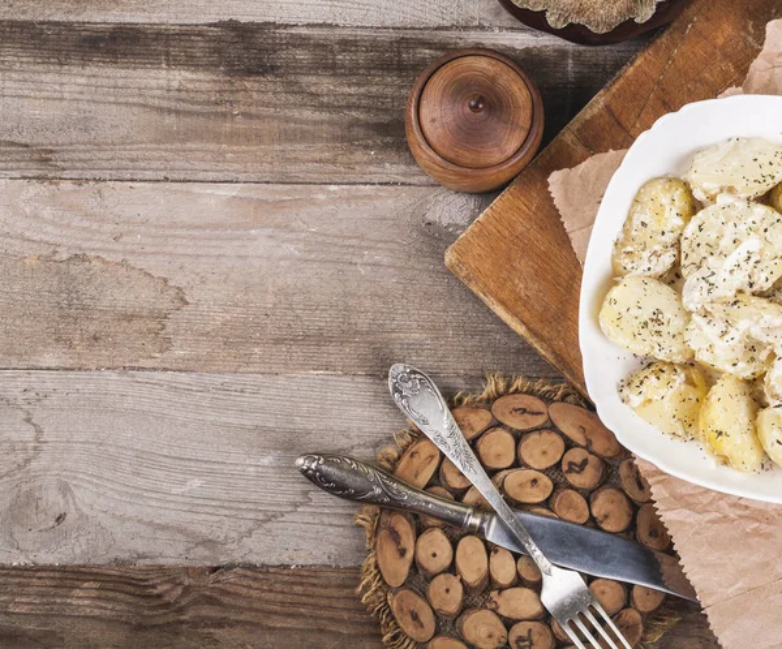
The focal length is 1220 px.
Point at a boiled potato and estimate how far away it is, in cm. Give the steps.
Position in the image: (653, 228)
Edges: (631, 274), (678, 179)
Apparent span = √((678 − 631)² + (274 − 179)²) = 106 px
Physical span ≈ 5.3 cm
Distance from the camera = focal length × physical span / apparent span = 1220 × 5.3 / 106 = 61.0 cm
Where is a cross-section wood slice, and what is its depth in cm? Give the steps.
Position in the image: (395, 548)
Edges: (395, 512), (395, 587)
Apparent span = 587 − 512 = 75 px
Physical span ≈ 4.0 cm
Distance from the camera = focal length × physical span / apparent span = 1220 × 4.0 / 75 = 65.1 cm
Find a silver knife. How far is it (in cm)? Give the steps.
Position in the image: (488, 524)
Edges: (296, 461), (691, 587)
Apparent span = √((691 − 296)² + (587 − 461)²) = 415 px
Physical span ≈ 22.0 cm
Distance from the camera = focal length × physical span / apparent span = 1220 × 22.0 / 415 = 64.7 cm
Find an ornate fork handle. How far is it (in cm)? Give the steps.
Position in the image: (454, 445)
Edges: (394, 366), (550, 572)
Apparent span = √((550 − 394)² + (572 − 366)²) = 258 px
Physical span ≈ 14.0 cm
Distance from the camera = focal length × physical span / apparent span = 1220 × 14.0 / 258 = 66.2 cm
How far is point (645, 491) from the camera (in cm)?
65.5
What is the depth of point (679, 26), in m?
0.65
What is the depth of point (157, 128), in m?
0.68
